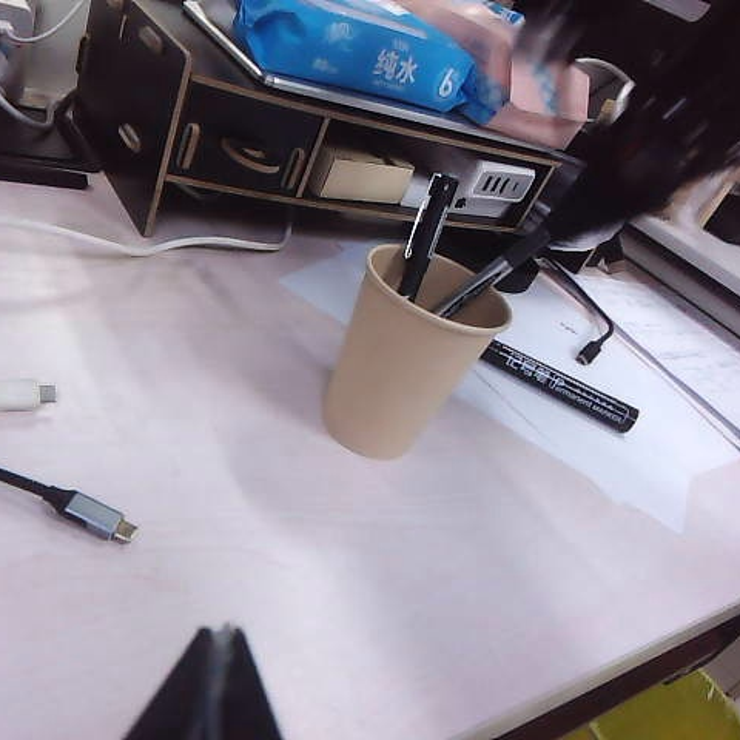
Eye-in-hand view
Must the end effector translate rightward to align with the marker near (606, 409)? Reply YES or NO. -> YES.
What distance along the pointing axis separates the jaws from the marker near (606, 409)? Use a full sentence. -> The approach-axis offset between the TCP and the marker near (606, 409) is 0.344 m.
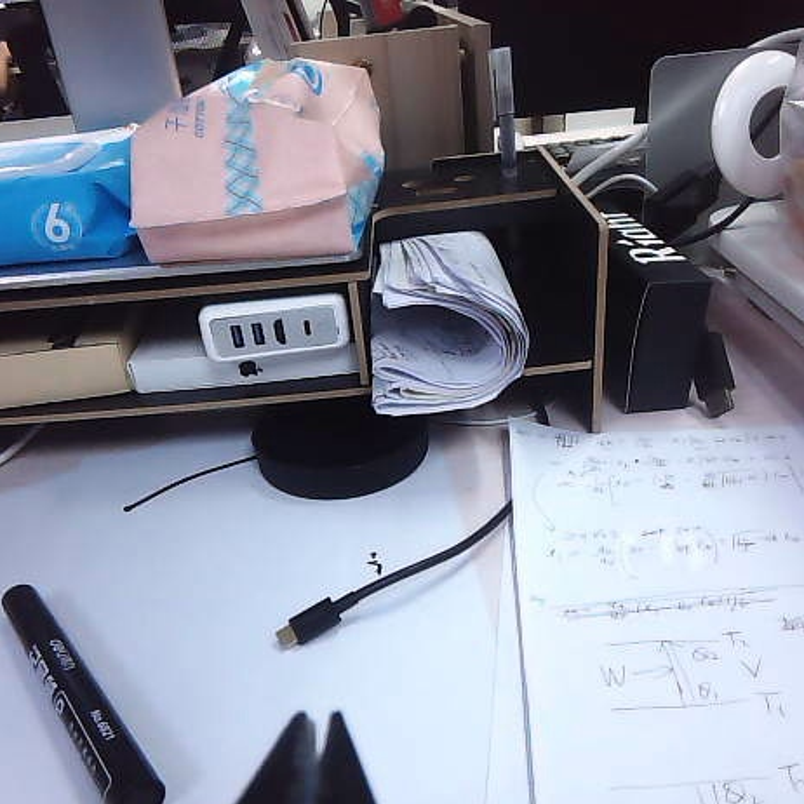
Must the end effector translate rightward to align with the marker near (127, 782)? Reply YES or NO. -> NO.
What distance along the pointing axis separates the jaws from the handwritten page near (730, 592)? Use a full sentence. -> The approach-axis offset between the TCP and the handwritten page near (730, 592) is 0.181 m.
